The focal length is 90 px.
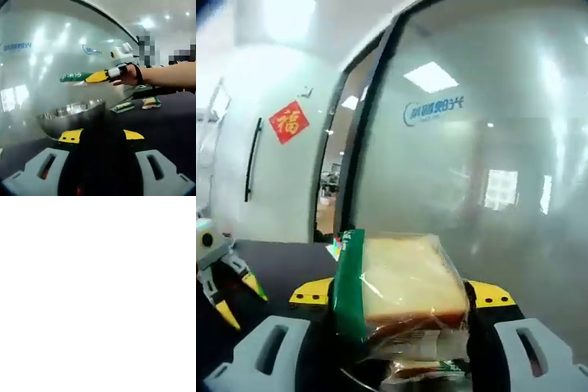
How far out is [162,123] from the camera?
234mm

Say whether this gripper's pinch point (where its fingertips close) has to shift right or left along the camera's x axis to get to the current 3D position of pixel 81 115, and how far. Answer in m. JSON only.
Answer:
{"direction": "left", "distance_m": 0.041}

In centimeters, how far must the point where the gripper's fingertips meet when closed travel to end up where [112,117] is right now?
34.9

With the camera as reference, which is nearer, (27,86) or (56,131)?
(56,131)

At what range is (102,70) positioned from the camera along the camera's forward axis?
0.77m

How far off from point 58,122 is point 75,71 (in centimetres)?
44.2

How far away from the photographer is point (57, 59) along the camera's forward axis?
18.07 inches

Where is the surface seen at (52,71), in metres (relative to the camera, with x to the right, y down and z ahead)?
(-0.265, -0.149, 0.433)

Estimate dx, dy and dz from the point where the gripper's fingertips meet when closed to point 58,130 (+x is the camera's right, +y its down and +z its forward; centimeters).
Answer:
(-9.9, 3.6, 6.2)

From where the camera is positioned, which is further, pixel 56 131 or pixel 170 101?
pixel 170 101

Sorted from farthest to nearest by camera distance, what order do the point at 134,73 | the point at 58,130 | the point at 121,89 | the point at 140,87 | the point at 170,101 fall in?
1. the point at 140,87
2. the point at 121,89
3. the point at 170,101
4. the point at 134,73
5. the point at 58,130

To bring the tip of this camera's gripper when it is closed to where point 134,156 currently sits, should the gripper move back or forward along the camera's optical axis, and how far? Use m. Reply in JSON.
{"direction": "back", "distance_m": 0.071}

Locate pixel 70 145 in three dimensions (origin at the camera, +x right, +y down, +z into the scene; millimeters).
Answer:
(-27, 47, 73)

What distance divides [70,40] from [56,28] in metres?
0.16

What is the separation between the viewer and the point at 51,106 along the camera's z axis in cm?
41.7

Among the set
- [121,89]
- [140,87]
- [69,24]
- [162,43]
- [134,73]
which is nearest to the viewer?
[134,73]

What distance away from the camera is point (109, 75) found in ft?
0.77

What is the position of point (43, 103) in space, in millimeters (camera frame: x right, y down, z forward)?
(-286, 31, 384)

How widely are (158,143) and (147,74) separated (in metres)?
0.22

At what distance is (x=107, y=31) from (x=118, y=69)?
112.0 cm

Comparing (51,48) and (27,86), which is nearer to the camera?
(27,86)

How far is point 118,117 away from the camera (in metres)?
0.44

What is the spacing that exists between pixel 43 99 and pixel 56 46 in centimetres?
35.7

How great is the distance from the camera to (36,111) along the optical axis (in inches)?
13.88

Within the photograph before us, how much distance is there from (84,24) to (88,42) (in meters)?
0.27

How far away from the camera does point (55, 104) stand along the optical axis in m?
0.44

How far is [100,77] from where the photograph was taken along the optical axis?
0.23m
